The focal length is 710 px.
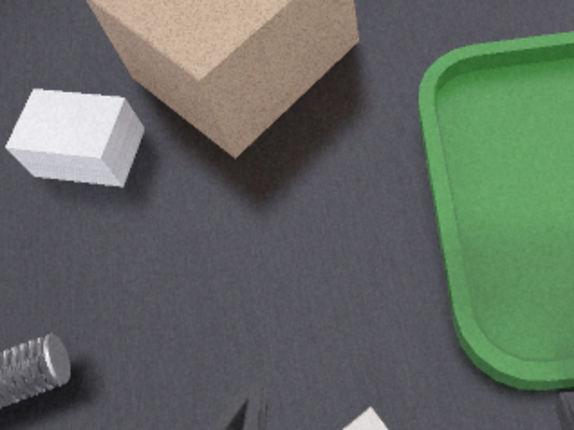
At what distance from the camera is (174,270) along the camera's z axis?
0.302m

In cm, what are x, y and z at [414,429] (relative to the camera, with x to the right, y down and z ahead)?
(4.6, 7.6, 25.7)

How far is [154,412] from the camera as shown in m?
0.278

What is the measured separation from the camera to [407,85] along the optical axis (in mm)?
322

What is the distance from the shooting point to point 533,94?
0.305m

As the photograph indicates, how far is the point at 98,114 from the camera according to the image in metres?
0.313

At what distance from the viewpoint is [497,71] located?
31.4cm

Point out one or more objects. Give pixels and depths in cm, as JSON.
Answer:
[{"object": "box", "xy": [230, 15], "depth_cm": 28.0}]

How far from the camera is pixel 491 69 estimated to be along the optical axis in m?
0.315

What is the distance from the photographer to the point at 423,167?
0.302 meters
